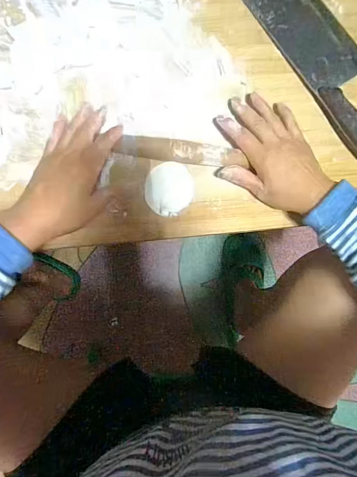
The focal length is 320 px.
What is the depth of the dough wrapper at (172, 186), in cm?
39.8
